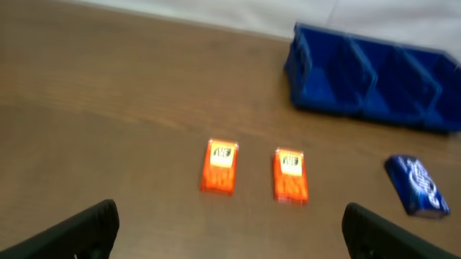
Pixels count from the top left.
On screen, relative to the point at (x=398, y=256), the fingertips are higher.
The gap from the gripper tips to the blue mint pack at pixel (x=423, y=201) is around 288 millimeters.
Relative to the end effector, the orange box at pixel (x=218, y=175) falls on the left.
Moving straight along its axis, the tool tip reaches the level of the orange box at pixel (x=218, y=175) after 142 millimeters.
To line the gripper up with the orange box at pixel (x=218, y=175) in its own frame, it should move 17 millimeters to the left and 90 millimeters down.
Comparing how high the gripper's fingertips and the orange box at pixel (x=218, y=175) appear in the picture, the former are lower.
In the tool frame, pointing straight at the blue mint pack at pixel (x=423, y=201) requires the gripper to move down.
